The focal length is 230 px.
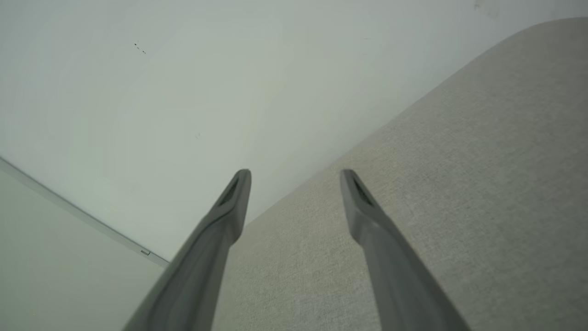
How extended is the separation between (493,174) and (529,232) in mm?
66

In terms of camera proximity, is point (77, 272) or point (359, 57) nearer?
point (359, 57)

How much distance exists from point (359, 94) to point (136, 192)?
848mm

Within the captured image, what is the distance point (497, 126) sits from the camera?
24.1 centimetres

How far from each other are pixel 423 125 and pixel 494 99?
8.9 centimetres

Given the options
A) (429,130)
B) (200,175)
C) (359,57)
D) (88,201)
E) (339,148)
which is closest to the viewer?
(429,130)

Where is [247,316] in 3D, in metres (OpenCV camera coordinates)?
(-0.066, 0.221, 0.318)

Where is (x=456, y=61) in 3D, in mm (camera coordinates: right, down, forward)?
(393, -246, 528)

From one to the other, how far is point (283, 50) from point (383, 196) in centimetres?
43.8

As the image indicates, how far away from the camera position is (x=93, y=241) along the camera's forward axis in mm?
860

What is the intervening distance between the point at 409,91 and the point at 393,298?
0.620 m

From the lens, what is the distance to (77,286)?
74.4 cm

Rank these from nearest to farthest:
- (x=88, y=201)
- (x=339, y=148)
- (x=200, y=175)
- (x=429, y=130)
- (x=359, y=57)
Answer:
(x=429, y=130) < (x=359, y=57) < (x=339, y=148) < (x=200, y=175) < (x=88, y=201)

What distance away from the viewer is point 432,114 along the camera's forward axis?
34.3cm

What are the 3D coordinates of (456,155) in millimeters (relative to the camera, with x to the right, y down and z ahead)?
(187, -9, 254)

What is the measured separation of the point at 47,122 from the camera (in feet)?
2.284

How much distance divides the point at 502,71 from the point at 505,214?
235 mm

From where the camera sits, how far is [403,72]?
0.552 m

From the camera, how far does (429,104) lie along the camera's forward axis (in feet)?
1.215

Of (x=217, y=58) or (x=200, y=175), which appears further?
(x=200, y=175)

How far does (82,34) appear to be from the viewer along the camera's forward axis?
0.559 meters

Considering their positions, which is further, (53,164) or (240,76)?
(53,164)

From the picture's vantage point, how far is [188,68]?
591 mm
